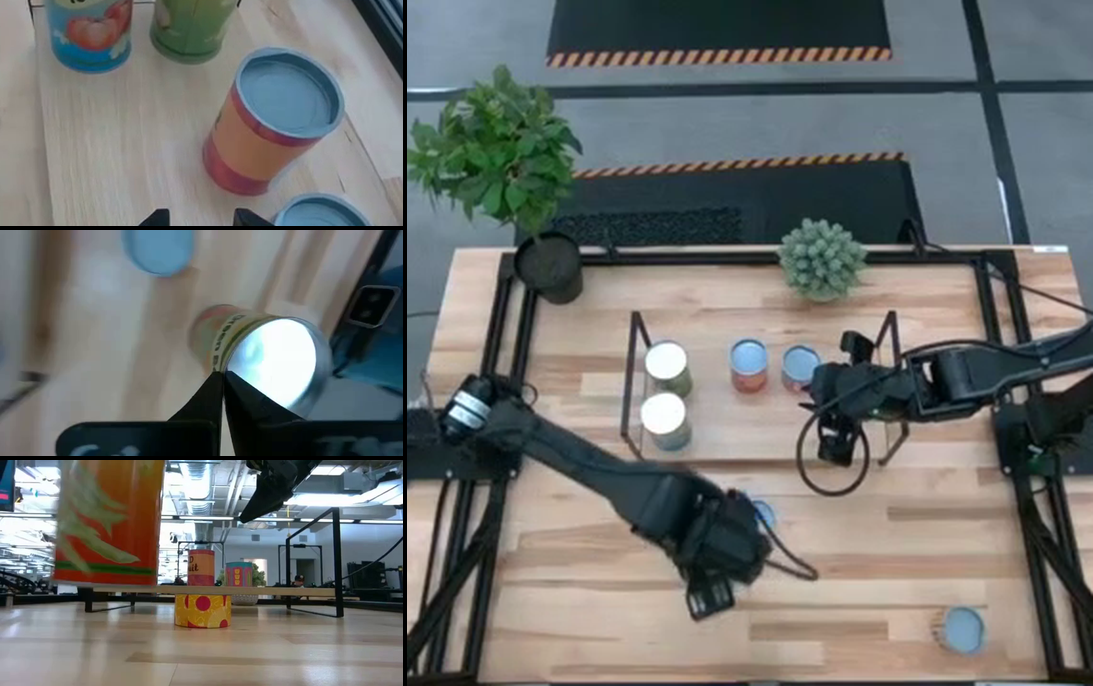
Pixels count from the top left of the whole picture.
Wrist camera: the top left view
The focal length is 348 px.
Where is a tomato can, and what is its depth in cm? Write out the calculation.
Pixel: (86, 15)
Edge pixels: (48, 19), (130, 19)
Size in the image = 130 - 48 = 82 px
Real size ≈ 6.0 cm
Distance = focal length × real size / size in the image = 348 × 6.0 / 82 = 25.5 cm
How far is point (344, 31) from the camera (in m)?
0.432
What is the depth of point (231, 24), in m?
0.342
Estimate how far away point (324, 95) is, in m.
0.208
